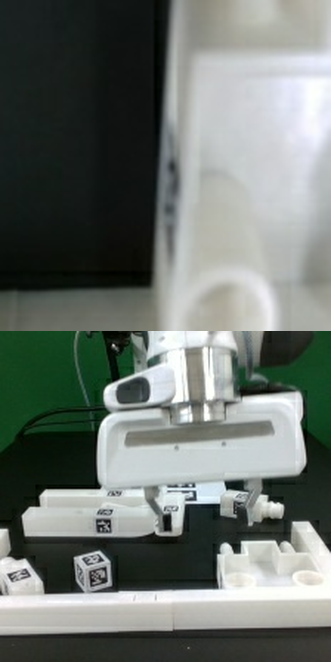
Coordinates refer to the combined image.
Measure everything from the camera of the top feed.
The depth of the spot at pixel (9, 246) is 15.3cm.
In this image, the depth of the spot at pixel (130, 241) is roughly 15.9cm.
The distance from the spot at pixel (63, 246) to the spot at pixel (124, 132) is 3.4cm.
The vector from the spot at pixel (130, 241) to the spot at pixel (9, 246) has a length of 4.2cm.
